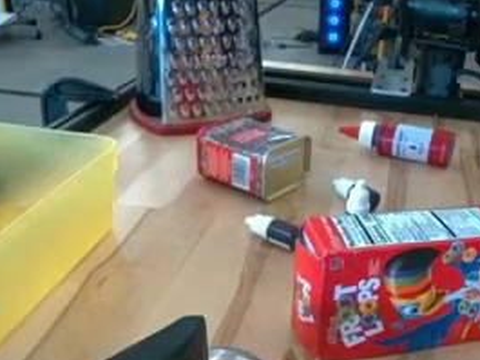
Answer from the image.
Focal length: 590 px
The depth of pixel 254,279 is 350 mm.
The direct distance between pixel 323,277 and the red box at 406,279 works out to 45 mm.
The segment joining pixel 169,1 and pixel 118,306 has a length of 327 mm.
Comparing pixel 323,277 with pixel 118,306, the nearer to the camera is pixel 323,277.
distance from pixel 229,97 to pixel 254,279 is roughly 281 mm
